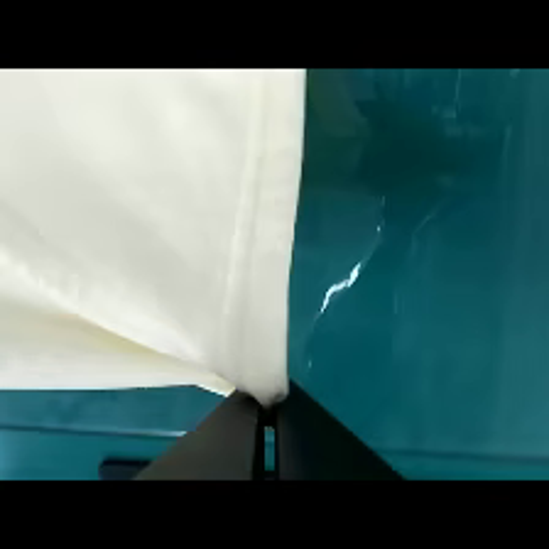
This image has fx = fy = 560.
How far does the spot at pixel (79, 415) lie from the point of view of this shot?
13.5 in
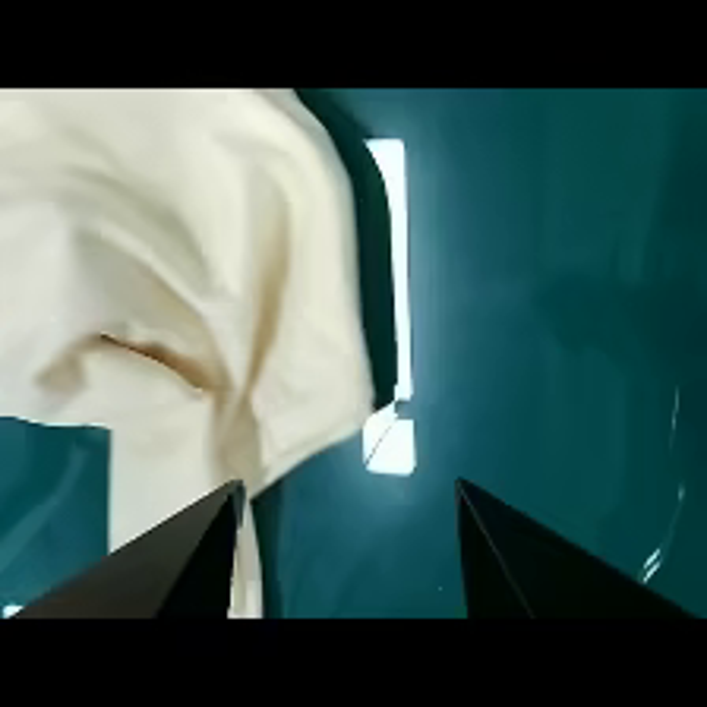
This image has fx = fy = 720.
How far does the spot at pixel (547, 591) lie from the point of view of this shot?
4.3 in
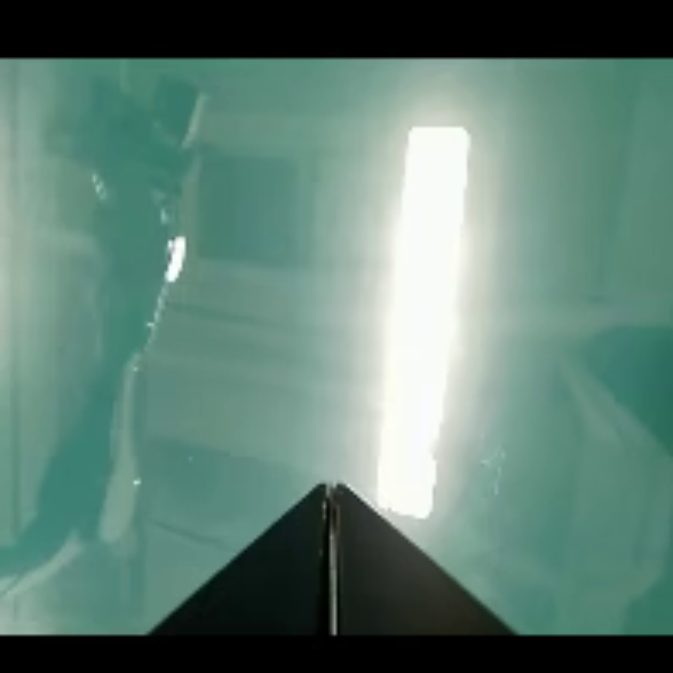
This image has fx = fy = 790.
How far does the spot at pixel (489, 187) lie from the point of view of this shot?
9.7 in
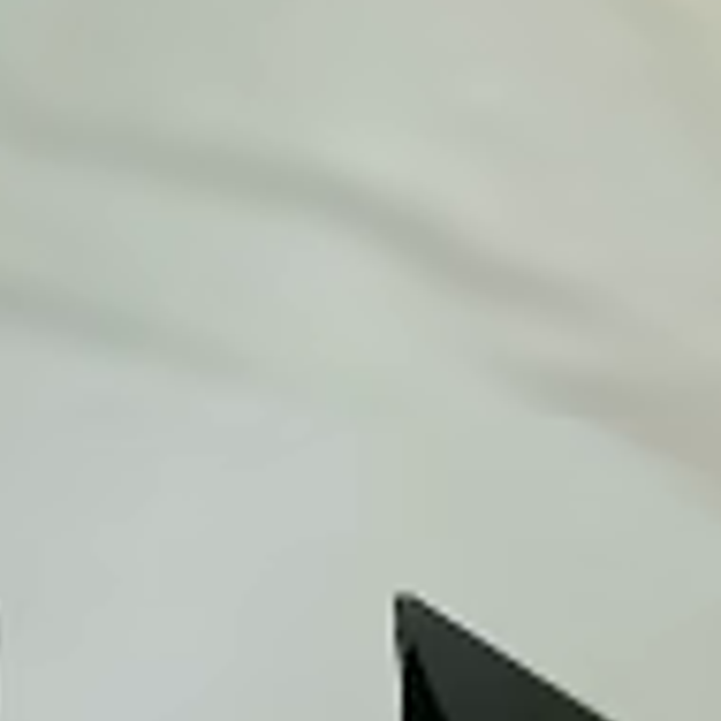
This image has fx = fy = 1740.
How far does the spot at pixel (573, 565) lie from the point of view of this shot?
13.4 in
